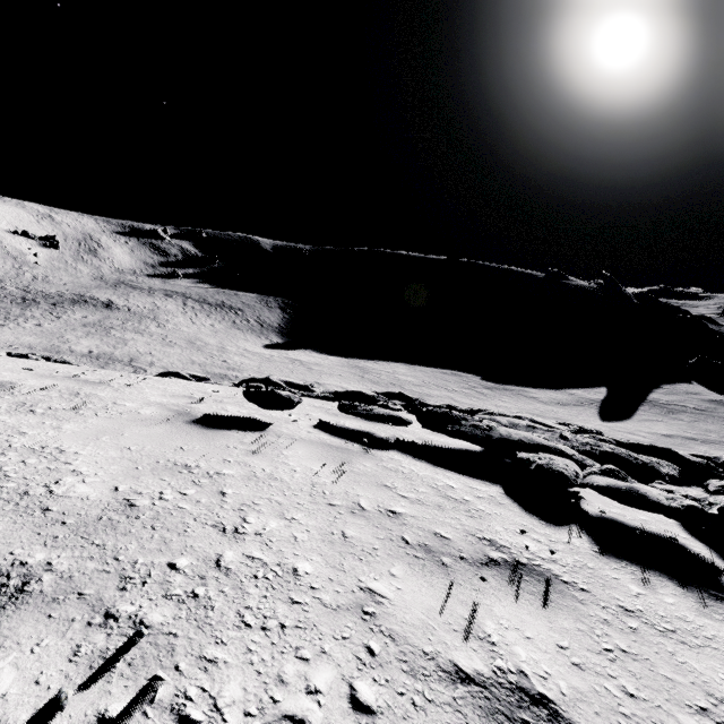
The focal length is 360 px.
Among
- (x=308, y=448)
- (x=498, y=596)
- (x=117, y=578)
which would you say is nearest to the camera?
(x=117, y=578)

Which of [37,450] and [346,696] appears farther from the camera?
[37,450]

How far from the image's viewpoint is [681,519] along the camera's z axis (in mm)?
3010

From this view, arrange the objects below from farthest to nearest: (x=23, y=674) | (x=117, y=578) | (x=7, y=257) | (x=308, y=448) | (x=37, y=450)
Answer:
(x=7, y=257) → (x=308, y=448) → (x=37, y=450) → (x=117, y=578) → (x=23, y=674)

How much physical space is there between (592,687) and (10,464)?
128 inches

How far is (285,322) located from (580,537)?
77398 millimetres

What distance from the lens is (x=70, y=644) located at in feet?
3.72

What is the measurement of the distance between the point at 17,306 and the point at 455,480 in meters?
65.6

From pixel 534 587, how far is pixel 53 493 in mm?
2718

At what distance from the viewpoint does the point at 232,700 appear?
106 centimetres

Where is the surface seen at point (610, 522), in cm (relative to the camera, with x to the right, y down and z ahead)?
(236, 152, 343)

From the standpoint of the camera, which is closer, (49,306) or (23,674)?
(23,674)

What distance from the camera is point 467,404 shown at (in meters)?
39.4

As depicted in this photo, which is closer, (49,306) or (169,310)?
(49,306)

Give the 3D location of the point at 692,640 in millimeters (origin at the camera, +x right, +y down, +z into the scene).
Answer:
(1656, 1395, 1812)

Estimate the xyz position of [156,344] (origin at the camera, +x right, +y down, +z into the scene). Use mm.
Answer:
(-24389, -2083, 43000)

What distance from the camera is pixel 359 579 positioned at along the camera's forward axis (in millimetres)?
1752

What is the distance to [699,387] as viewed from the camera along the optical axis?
5466 cm

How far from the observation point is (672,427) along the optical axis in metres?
37.8

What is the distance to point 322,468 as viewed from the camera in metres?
3.27

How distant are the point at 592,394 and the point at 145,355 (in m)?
56.8

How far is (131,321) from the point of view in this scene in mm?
52219

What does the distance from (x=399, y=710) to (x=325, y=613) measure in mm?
442
